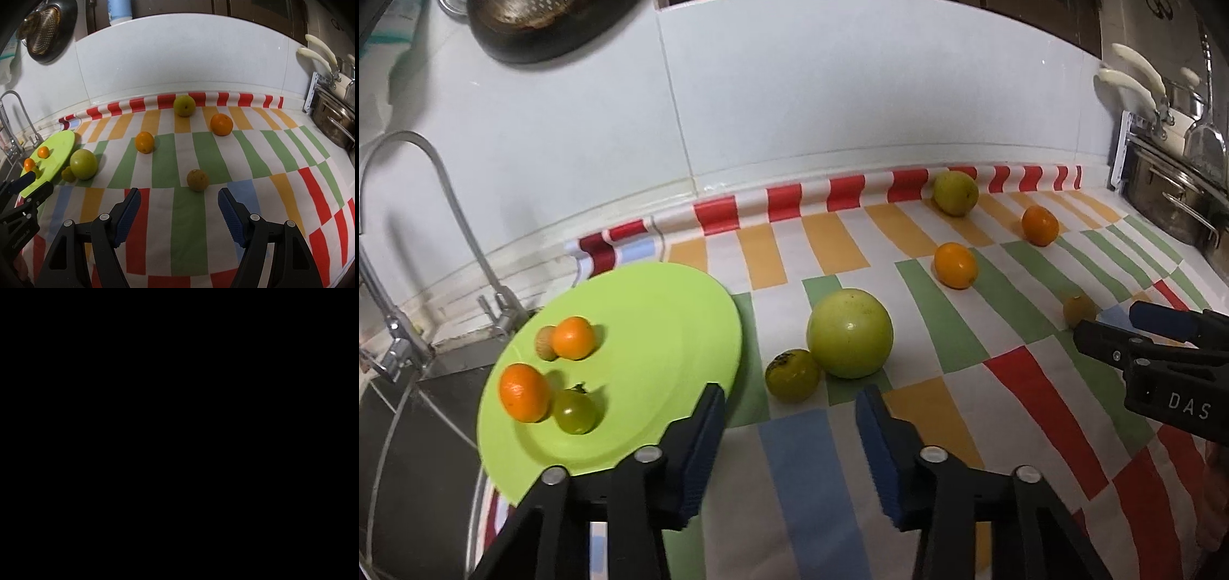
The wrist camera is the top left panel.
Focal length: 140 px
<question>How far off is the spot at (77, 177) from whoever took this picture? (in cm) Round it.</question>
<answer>It's about 17 cm away.</answer>
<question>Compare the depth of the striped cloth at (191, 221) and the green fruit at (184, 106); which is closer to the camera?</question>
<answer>The nearer one is the striped cloth.</answer>
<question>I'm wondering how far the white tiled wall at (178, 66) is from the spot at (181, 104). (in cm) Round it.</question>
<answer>Roughly 11 cm in a straight line.</answer>
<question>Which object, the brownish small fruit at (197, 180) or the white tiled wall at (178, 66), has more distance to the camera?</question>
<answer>Looks like the white tiled wall.</answer>
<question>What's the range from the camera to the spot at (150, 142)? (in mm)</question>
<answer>Roughly 211 mm from the viewpoint.</answer>
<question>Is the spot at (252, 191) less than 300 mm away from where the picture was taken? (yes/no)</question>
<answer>Yes.</answer>
